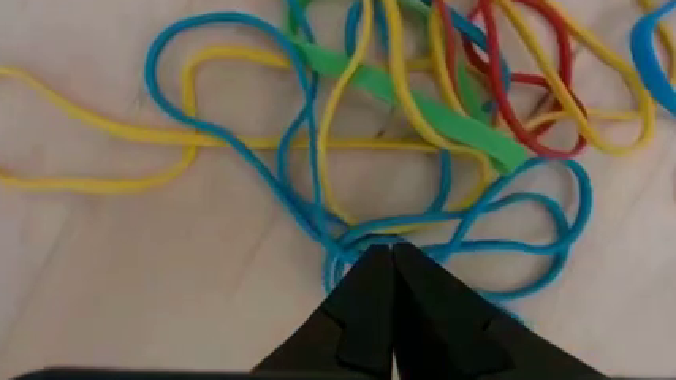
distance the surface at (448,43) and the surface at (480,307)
It's about 79mm.

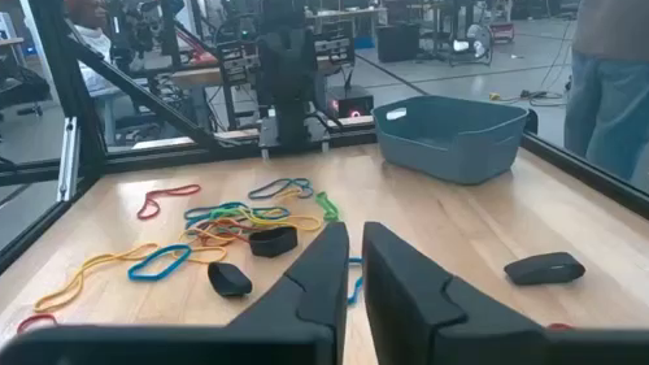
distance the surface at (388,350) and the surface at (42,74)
It's about 939mm.

